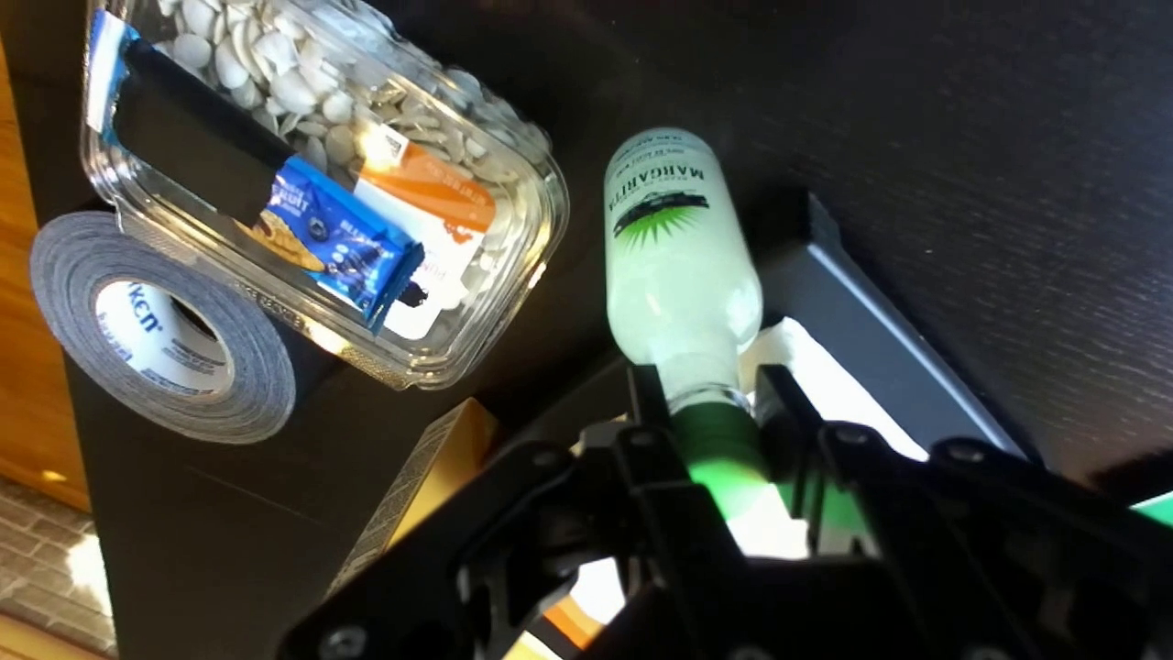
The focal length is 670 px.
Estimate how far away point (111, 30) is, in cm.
23.2
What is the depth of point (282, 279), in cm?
28.5
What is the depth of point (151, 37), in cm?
24.1
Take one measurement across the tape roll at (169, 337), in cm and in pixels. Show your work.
True span ≈ 15.0 cm
Opposite edges: (32, 253), (288, 416)
Span in pixels = √((288 - 32)² + (416 - 253)²) = 303 px
